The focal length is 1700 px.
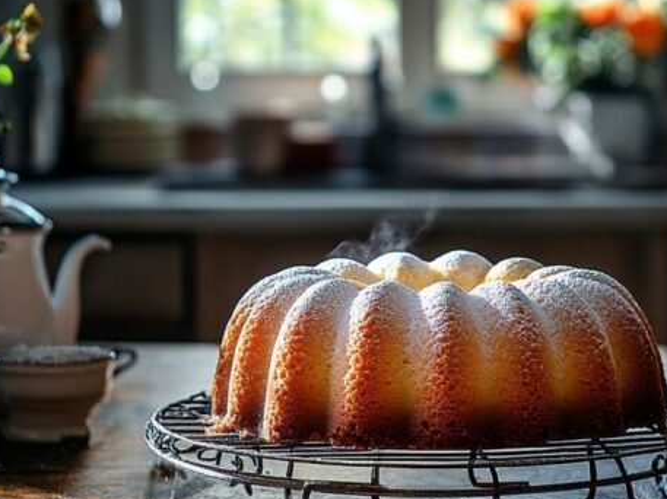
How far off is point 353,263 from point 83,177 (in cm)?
202

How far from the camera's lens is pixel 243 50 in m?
3.58

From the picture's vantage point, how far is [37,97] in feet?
10.7

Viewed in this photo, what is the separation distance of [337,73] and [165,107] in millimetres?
366

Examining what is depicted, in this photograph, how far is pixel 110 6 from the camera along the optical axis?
3405 mm

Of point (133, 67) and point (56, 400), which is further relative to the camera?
point (133, 67)

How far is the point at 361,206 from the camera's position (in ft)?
9.39

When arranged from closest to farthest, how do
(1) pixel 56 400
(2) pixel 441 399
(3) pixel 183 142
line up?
(2) pixel 441 399 → (1) pixel 56 400 → (3) pixel 183 142

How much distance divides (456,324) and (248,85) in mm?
2404

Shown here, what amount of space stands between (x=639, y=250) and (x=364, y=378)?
5.66 feet

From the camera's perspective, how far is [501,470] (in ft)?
4.58

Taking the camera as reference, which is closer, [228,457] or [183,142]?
[228,457]

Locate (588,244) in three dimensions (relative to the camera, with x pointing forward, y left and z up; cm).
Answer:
(289, -44, 1)

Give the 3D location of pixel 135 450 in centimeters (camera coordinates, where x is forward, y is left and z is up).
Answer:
(149, 17, -18)

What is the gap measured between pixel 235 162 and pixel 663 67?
33.8 inches

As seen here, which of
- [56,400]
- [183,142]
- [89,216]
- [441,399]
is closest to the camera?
[441,399]

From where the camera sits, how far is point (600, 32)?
3.27 meters

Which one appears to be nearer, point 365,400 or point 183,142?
point 365,400

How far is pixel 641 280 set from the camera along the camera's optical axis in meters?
2.87

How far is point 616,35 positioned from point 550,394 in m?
2.14

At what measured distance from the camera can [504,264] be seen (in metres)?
1.41

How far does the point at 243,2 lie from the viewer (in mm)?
3557

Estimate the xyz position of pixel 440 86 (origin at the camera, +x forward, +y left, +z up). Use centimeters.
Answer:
(356, -22, 34)
